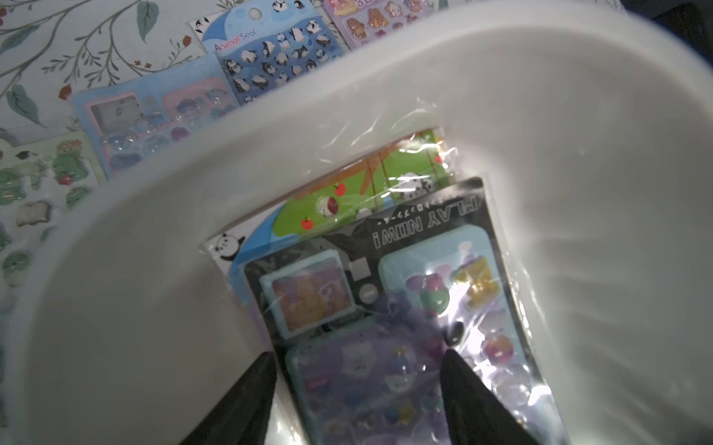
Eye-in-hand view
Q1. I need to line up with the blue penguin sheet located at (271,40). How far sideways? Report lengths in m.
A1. 0.067 m left

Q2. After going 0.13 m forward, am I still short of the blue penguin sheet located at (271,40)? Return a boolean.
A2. true

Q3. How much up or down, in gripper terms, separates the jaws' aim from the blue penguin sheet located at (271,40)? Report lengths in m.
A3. 0.119 m up

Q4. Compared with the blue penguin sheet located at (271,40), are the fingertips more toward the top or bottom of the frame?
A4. bottom

